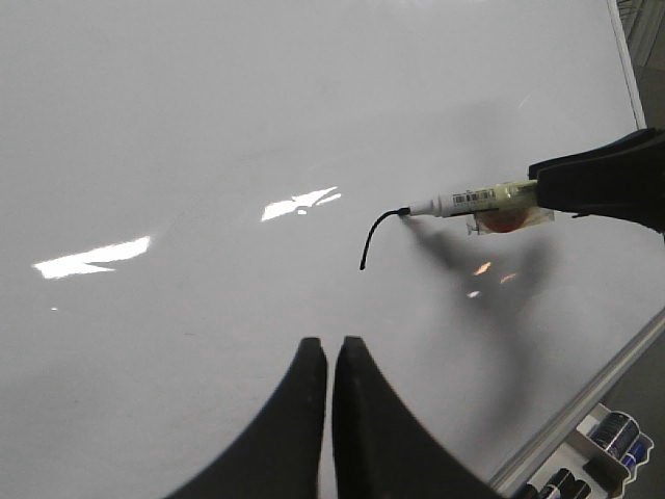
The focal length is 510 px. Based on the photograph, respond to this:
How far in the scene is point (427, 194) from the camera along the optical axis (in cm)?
32.2

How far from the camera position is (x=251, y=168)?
0.25 metres

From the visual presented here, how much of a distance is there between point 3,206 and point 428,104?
24.3 centimetres

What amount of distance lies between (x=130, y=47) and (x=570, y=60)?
0.39 metres

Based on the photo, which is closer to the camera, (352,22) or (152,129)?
(152,129)

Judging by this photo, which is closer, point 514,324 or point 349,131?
point 349,131

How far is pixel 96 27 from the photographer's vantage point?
0.21 metres

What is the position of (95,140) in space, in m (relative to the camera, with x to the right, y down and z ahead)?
(-0.094, -0.035, 0.204)

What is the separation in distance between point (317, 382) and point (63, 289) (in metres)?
0.14

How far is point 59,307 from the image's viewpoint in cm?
19.1

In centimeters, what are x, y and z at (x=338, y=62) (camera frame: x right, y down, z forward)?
(0.3, -9.3, 28.6)

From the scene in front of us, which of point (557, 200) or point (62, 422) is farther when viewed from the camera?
point (557, 200)

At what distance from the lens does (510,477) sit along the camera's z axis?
340 millimetres

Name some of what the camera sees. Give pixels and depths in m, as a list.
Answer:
- marker pen (473, 199): 0.302 m

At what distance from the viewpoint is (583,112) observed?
18.44 inches

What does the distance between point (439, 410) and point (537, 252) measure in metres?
0.16

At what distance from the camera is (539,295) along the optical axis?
39.1cm

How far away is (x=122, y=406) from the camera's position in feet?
0.66
